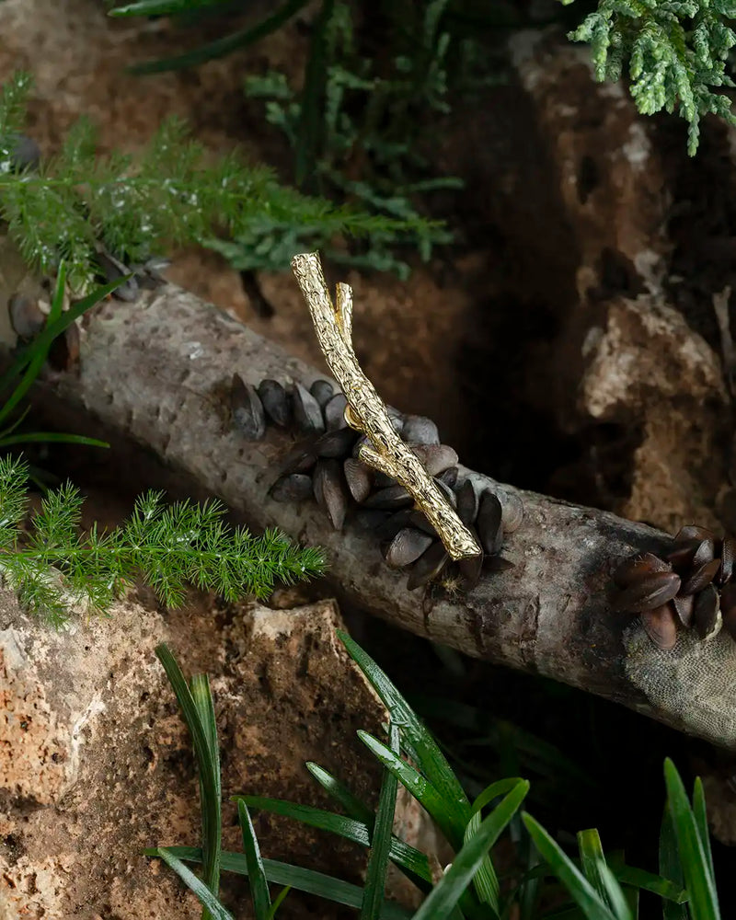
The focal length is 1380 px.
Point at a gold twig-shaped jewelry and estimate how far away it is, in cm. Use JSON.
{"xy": [374, 409], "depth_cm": 22.7}
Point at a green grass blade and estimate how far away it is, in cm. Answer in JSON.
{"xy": [415, 739], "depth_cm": 22.8}
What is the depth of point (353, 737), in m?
0.242
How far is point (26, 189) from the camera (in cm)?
26.0
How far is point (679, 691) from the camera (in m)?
0.223
